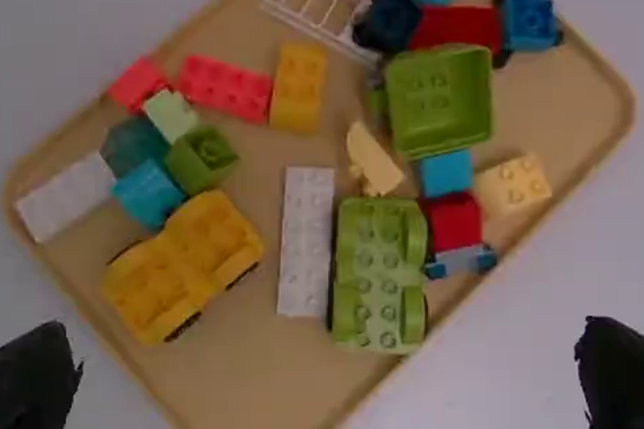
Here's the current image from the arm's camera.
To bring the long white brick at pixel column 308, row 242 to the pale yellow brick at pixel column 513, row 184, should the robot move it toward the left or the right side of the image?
right

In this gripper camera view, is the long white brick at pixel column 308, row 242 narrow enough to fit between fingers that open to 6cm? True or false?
true

